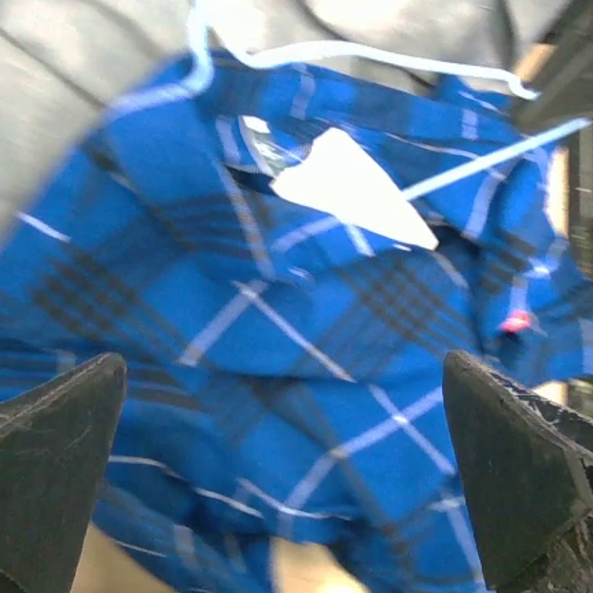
### How far left or right should I steer the arm to line up with the white label near (338, 181)? A rough figure will do.
Roughly 1 inch to the right for the white label near (338, 181).

### Is the white label near (338, 181) still farther away than 3.9 inches along the line the tool tip is pointing?
Yes

### How far away from the fingertips is the blue cloth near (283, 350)? A rough figure will do.
Looks like 6 inches.

